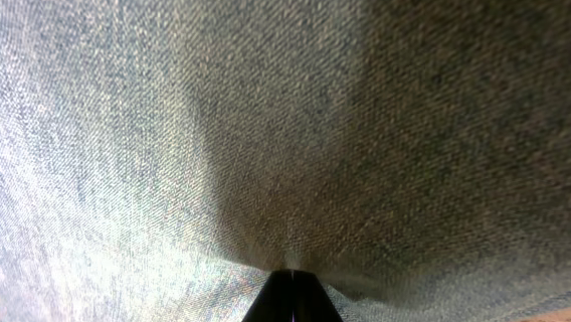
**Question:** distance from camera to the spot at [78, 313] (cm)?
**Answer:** roughly 14 cm

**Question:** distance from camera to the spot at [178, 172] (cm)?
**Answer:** roughly 8 cm

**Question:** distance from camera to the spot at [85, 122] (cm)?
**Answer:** roughly 8 cm

